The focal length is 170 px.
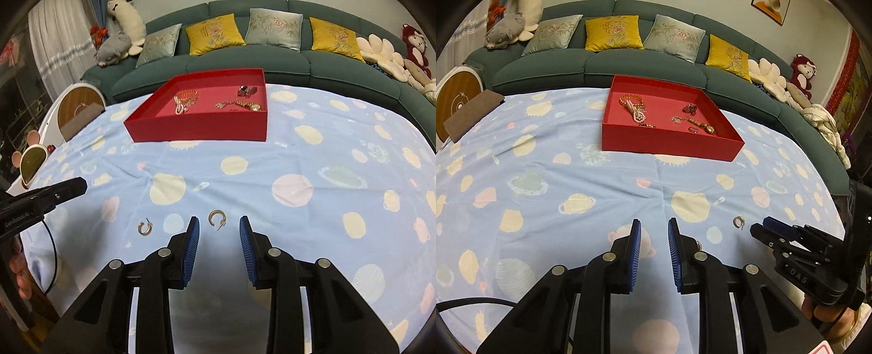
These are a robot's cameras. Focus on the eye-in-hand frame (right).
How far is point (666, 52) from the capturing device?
97.3cm

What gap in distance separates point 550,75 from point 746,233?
107.3cm

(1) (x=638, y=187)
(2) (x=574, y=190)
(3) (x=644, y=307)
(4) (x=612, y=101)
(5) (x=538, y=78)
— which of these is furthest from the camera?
(5) (x=538, y=78)

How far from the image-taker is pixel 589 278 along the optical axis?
0.06 metres

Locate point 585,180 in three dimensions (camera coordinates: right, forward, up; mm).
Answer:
(-90, 207, 3)

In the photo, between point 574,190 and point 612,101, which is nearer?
point 574,190

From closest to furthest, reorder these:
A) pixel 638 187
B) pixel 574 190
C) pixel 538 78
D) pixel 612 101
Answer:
pixel 574 190 → pixel 638 187 → pixel 612 101 → pixel 538 78

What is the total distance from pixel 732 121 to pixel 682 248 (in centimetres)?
44.8

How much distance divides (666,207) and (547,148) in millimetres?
207

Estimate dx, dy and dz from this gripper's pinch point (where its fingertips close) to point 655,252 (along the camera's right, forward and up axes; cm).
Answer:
(0.1, 3.9, -4.0)

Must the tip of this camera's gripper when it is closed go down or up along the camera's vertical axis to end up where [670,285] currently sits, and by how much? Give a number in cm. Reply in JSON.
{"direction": "down", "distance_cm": 7.0}

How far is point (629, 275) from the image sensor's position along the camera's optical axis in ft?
0.23

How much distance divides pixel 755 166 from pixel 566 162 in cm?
35.7

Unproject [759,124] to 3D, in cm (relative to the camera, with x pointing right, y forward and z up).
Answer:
(36.4, 48.4, 20.3)

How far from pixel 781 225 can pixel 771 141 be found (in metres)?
0.39

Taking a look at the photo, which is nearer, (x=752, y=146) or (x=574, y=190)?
(x=574, y=190)

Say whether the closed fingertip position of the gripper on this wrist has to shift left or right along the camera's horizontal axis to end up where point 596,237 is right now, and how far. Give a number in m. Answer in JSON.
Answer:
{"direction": "left", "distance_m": 0.062}

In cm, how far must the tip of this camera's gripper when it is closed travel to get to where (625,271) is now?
6.1

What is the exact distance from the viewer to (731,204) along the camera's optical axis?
0.23 m

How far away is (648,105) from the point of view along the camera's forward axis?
14.48 inches

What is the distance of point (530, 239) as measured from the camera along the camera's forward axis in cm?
14.0

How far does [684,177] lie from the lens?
0.25m

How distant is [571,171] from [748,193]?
10.90 inches

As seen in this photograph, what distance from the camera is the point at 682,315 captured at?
0.13 metres

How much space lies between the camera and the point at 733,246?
0.627ft

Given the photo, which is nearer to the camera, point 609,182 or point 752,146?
point 609,182

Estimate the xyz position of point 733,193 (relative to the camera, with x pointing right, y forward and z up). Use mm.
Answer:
(124, 248, -17)
